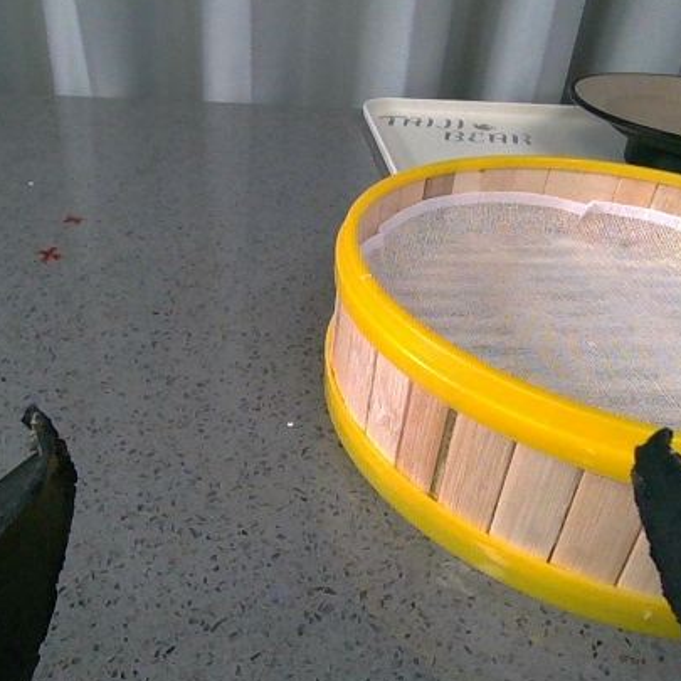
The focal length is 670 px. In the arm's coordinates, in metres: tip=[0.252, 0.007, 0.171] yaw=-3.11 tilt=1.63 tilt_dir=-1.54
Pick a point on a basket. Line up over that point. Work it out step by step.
Basket: pixel (456, 434)
Going straight down, the gripper lands: below the picture
Error right in the picture ≈ 0.040 m
Error up in the picture ≈ 0.076 m
Picture right, in the arm's axes = (cos(yaw), sin(yaw)) = (cos(-3.11), sin(-3.11)) = (-1.000, -0.032)
Picture up, in the arm's axes = (-sin(yaw), cos(yaw)) = (0.032, -1.000)
Move = error right * picture right + error up * picture up = 0.040 * (-1.000, -0.032) + 0.076 * (0.032, -1.000) = (-0.038, -0.077) m
Goal = tip + move = (0.252, 0.007) + (-0.038, -0.077) = (0.214, -0.070) m
Length of the move = sqrt((-0.038)^2 + (-0.077)^2) = 0.086 m
Lined up to begin with (within 0.02 m)? 0.086 >= 0.02, so no
